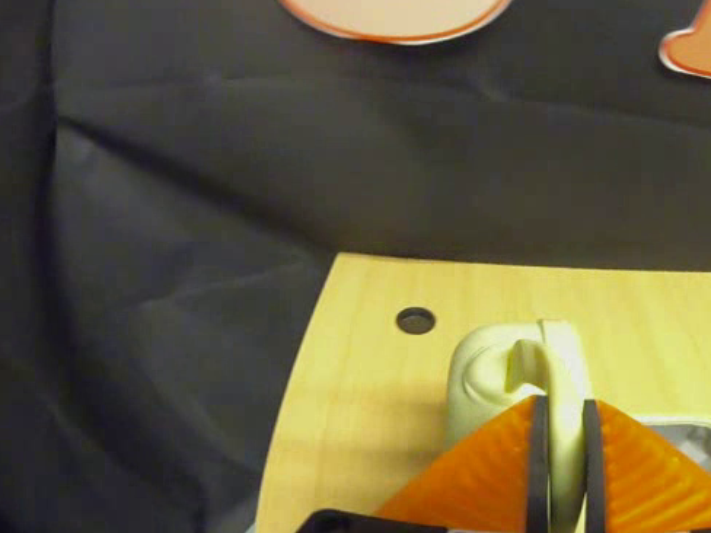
Operator: distance from camera to point (494, 201)? In mm, please.
Robot: Close to 591 mm.
Operator: quick q: point (670, 335) farther from cam than point (651, 12)? (Y/N)
Robot: Y
Operator: how far point (651, 12) from point (302, 176)
In mm, please.
Robot: Close to 482 mm.
Operator: I'm trying to figure out if point (302, 176) or point (198, 262) is closer to the camera. Which?
Robot: Point (302, 176) is in front.
